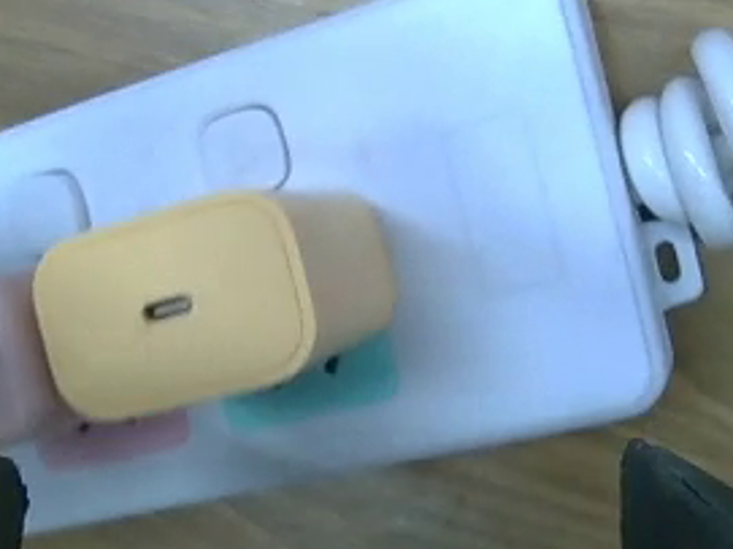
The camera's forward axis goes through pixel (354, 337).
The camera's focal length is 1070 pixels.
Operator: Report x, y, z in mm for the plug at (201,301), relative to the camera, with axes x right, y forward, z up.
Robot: (-22, 154, 5)
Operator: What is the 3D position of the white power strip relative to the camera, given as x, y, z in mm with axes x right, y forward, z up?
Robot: (16, 186, 41)
